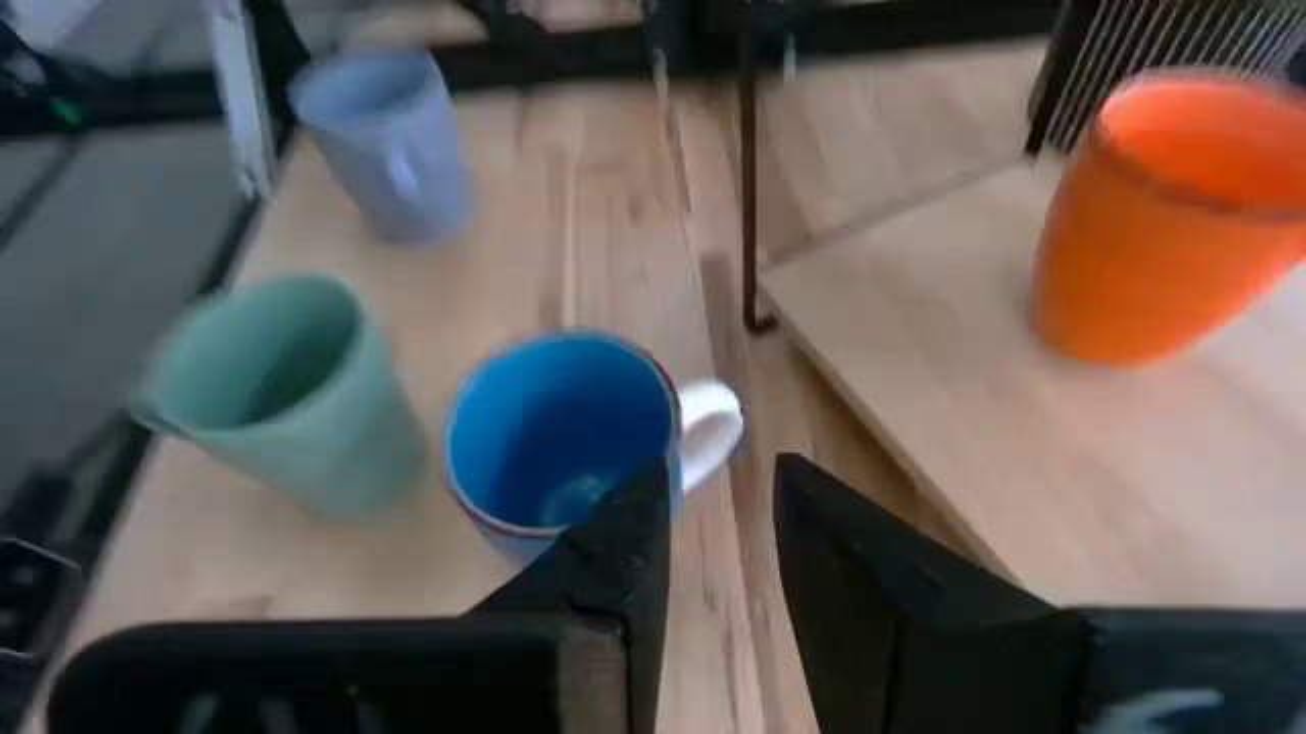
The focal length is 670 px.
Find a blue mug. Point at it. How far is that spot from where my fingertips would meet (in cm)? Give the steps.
Where the fingertips would meet: pixel (727, 483), depth ≈ 10.9 cm
Blue mug: pixel (574, 410), depth ≈ 28.5 cm
Forward = object depth − fingertip depth = 28.5 − 10.9 = 17.6 cm
Right of the fingertips ≈ -4.8 cm
Down from the fingertips ≈ -0.1 cm
Total distance = √(forward² + right² + down²) = √(17.6² + (-4.8)² + (-0.1)²) = 18.2 cm
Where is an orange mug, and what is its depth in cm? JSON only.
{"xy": [1176, 213], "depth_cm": 23.2}
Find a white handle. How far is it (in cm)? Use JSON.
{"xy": [709, 400], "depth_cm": 26.7}
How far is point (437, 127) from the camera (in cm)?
40.5
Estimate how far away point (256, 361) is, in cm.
31.8
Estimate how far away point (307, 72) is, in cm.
54.9
